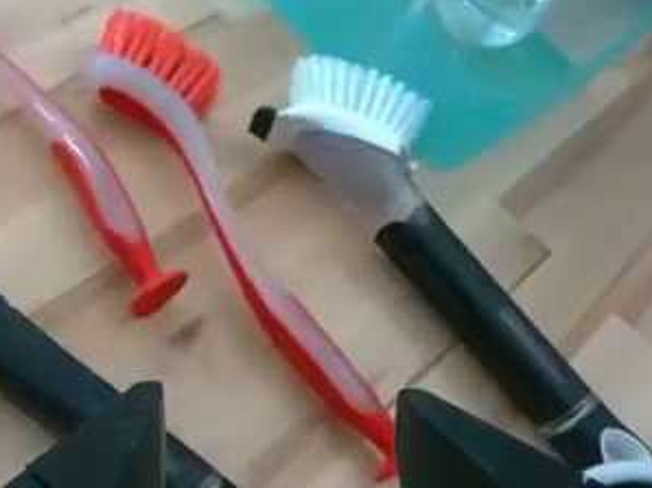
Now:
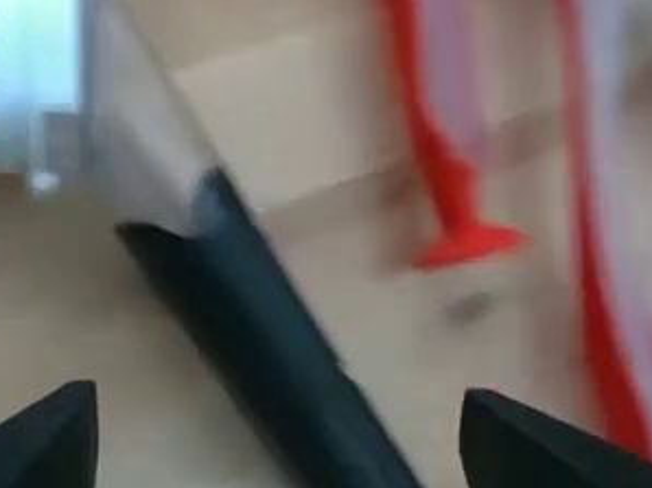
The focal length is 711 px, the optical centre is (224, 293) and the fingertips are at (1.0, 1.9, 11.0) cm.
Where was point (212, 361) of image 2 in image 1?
[21, 405]
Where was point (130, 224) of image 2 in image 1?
out of view
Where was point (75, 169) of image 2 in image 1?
out of view
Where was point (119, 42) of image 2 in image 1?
out of view
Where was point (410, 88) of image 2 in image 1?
[96, 215]
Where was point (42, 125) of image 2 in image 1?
out of view
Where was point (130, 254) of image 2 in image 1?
out of view
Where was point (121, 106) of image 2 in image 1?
out of view
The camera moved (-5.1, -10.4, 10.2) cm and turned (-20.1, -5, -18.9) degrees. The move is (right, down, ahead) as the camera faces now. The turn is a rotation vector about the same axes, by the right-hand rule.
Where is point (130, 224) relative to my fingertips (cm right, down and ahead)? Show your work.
Match in image 1: out of view, so can't triangulate
Depth ≈ 18.1 cm
Right of the camera = (x - centre x) * depth / focal length = (130 - 224) * 18.1 / 711 = -2.4 cm
Down from the camera = (y - centre y) * depth / focal length = (224 - 293) * 18.1 / 711 = -1.8 cm
Offset = (right, down, depth) - fingertips = (-2.4, -1.8, 18.1) - (1.0, 1.9, 11.0) = (-3.4, -3.7, 7.1) cm
Would the fingertips close on that exact spot? no
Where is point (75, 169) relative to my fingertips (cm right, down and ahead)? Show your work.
Match in image 1: out of view, so can't triangulate
Depth ≈ 17.2 cm
Right of the camera = (x - centre x) * depth / focal length = (75 - 224) * 17.2 / 711 = -3.6 cm
Down from the camera = (y - centre y) * depth / focal length = (169 - 293) * 17.2 / 711 = -3.0 cm
Offset = (right, down, depth) - fingertips = (-3.6, -3.0, 17.2) - (1.0, 1.9, 11.0) = (-4.6, -4.9, 6.2) cm
Would the fingertips close on that exact spot? no
